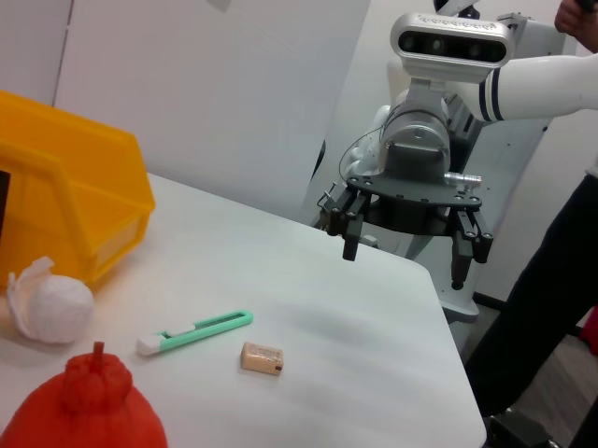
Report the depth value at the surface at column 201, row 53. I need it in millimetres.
about 814 mm
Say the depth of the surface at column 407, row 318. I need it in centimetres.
about 63.7 cm
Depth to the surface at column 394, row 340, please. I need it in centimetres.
about 57.7 cm
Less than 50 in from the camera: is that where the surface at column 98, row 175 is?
yes
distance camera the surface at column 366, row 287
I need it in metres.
about 0.685 m
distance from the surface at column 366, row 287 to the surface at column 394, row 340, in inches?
about 4.6 in
